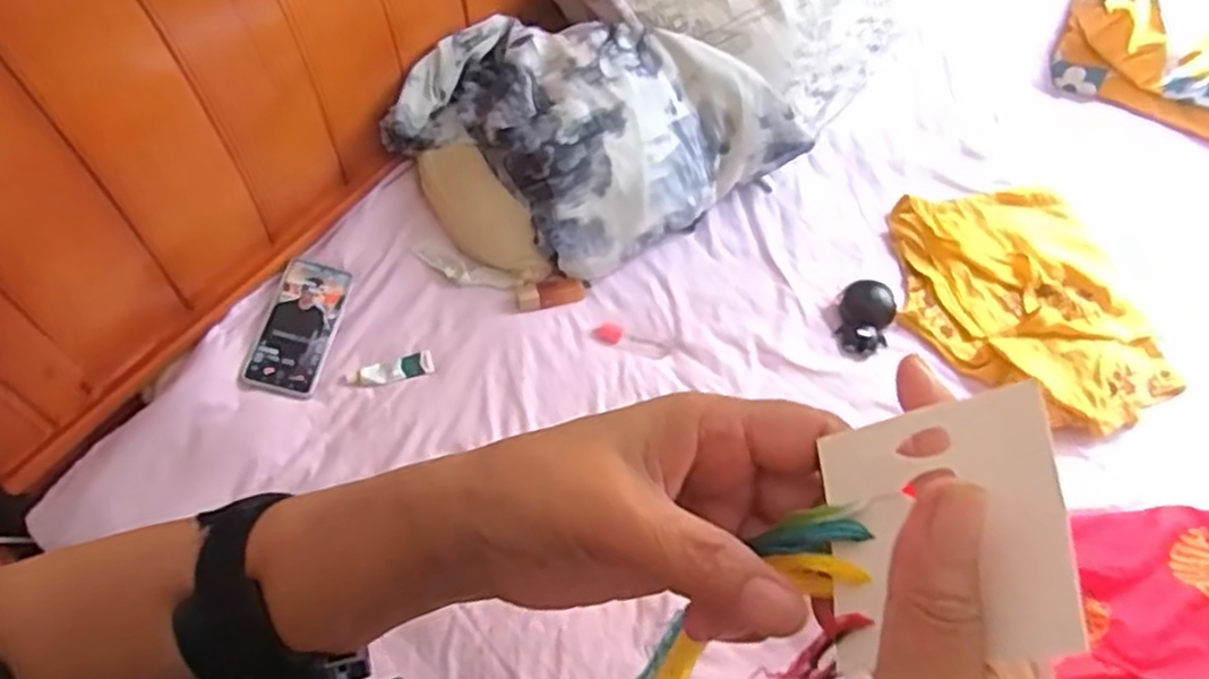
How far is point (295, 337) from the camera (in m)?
0.934
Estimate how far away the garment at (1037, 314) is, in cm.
101.7
